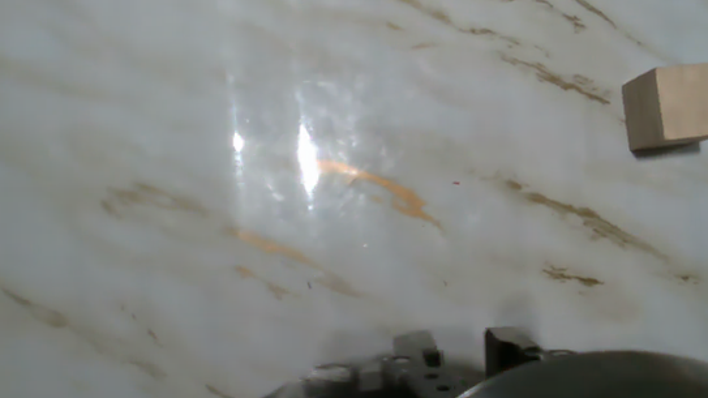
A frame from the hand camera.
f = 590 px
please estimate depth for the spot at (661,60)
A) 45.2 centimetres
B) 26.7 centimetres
A) 45.2 centimetres
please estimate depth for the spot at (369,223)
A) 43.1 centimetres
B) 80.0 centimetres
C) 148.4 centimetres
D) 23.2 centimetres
A) 43.1 centimetres
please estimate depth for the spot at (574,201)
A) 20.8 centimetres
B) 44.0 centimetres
B) 44.0 centimetres
